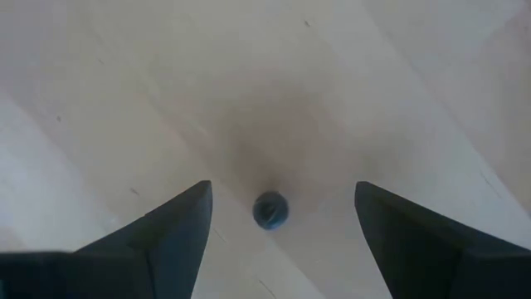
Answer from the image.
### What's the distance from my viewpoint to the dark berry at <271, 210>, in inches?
I'd say 4.4 in.

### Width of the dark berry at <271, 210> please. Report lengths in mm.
Best guess: 15 mm.

